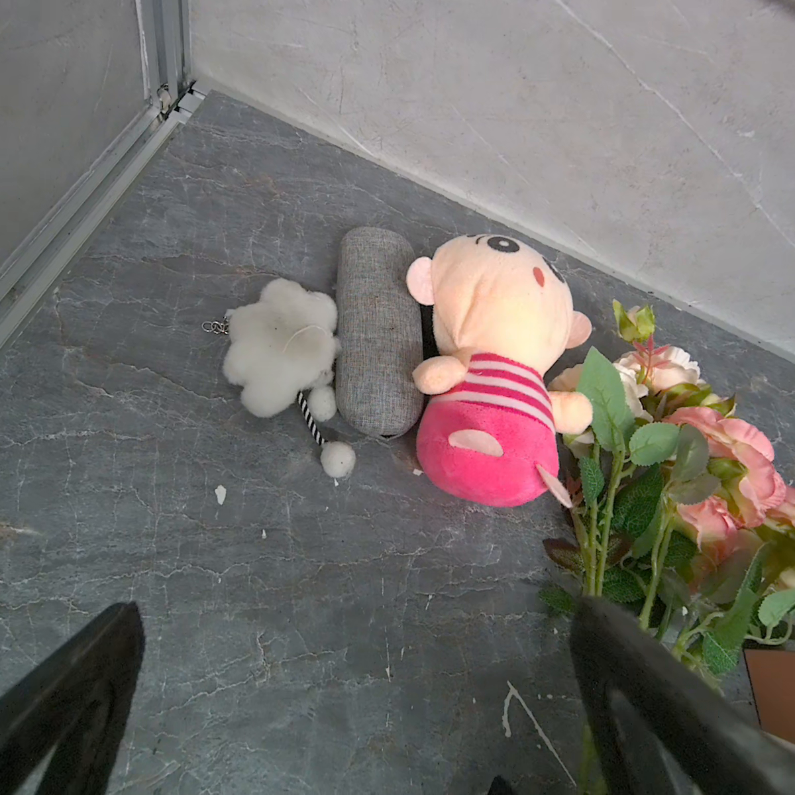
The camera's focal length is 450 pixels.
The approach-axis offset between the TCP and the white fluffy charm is 20.0 cm.
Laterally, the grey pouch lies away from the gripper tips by 1.4 cm right.
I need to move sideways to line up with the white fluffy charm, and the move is 4.9 cm left.
